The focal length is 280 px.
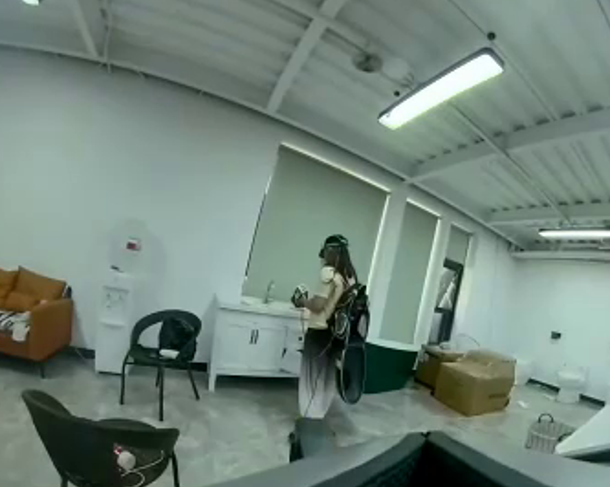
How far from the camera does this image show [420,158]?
3.203m

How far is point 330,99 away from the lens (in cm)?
274.1

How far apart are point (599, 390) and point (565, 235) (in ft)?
8.703

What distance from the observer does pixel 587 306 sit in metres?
2.824

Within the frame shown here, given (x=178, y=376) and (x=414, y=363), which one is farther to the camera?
(x=414, y=363)

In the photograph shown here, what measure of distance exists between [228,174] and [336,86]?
52.85 inches

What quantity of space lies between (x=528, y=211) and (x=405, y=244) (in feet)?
6.246

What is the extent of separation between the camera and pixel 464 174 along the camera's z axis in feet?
10.288

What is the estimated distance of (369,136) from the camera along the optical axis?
10.342ft

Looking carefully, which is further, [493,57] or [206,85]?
[206,85]

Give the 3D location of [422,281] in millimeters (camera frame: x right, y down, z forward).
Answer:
(1675, 518, 3781)

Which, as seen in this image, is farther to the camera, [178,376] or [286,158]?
[286,158]

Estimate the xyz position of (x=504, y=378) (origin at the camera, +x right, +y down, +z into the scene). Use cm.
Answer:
(208.4, 144.2, 220.9)

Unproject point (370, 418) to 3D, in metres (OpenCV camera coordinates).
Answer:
(0.475, 1.498, 2.053)

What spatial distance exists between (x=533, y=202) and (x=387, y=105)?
8.020 feet

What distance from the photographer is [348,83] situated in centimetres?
242.0

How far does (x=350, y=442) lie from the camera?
1643 millimetres

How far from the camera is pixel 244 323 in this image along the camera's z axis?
2446 millimetres

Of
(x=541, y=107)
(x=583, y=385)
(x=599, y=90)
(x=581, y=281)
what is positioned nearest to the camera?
(x=599, y=90)

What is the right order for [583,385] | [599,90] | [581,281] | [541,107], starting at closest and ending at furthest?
[599,90] → [541,107] → [583,385] → [581,281]

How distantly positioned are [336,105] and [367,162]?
97.2cm

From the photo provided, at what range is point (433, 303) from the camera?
12.388ft

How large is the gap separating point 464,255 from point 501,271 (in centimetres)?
94.3
